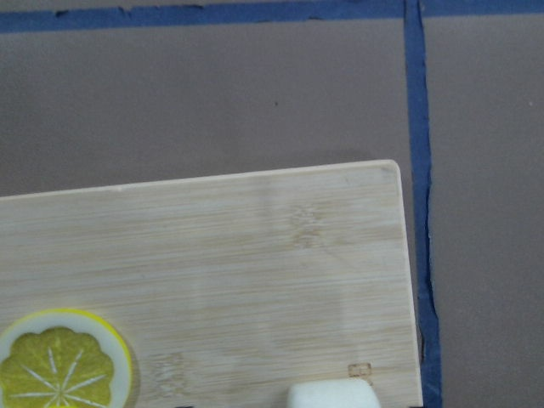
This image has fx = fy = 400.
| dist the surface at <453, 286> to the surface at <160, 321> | 0.134 m |
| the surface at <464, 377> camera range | 0.185 m |
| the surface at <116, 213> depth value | 0.168 m |
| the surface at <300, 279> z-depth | 0.171 m |
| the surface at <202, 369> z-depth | 0.169 m |
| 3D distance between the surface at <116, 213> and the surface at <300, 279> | 0.083 m |
